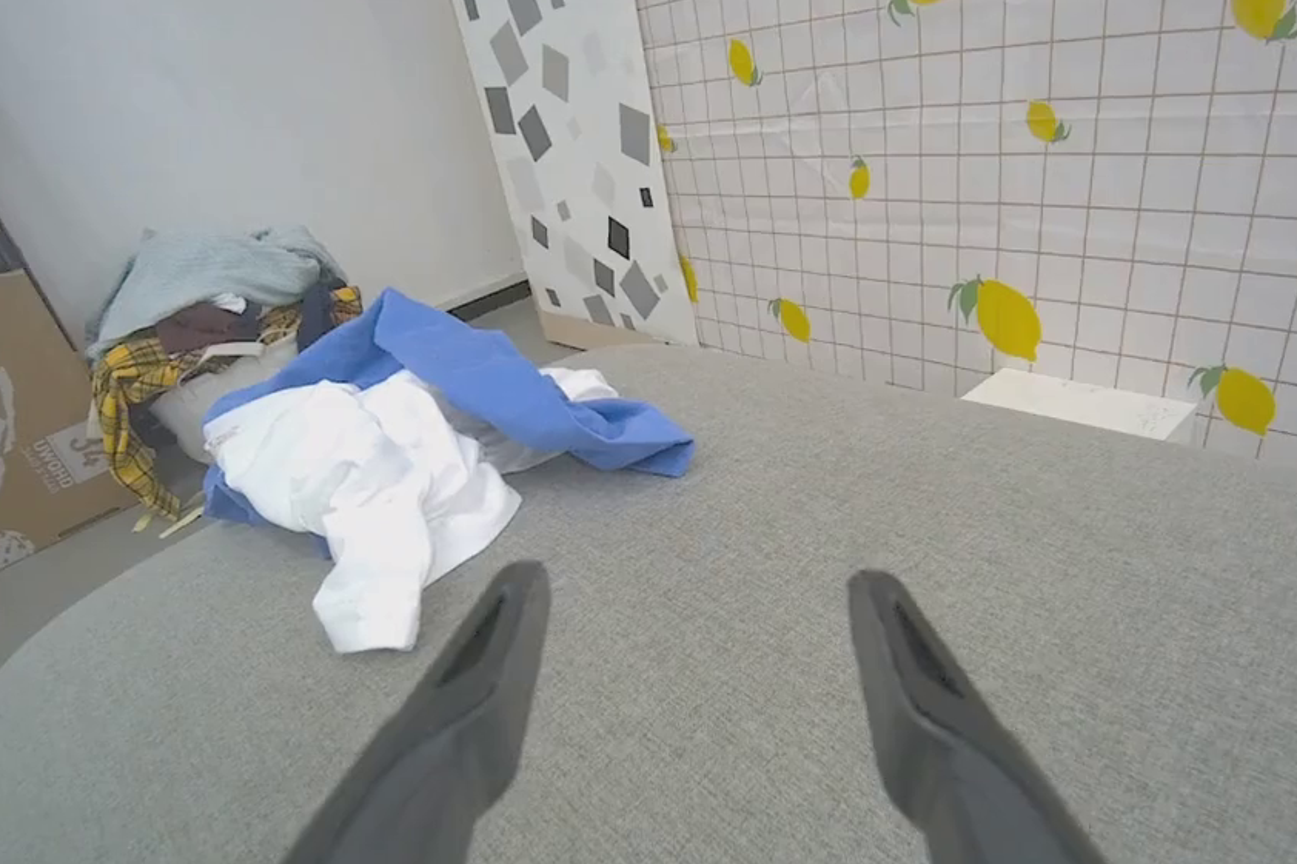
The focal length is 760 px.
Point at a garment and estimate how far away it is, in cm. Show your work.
Location: (187, 268)
Endpoints: (106, 301), (316, 240)
Size in pixels = sqrt((316 - 106)^2 + (301 - 240)^2) = 219 px
True size ≈ 38.9 cm
Distance = focal length * true size / size in pixels = 760 * 38.9 / 219 = 135.0 cm
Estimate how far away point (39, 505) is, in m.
1.442
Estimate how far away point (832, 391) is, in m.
0.465
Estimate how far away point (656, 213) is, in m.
1.269
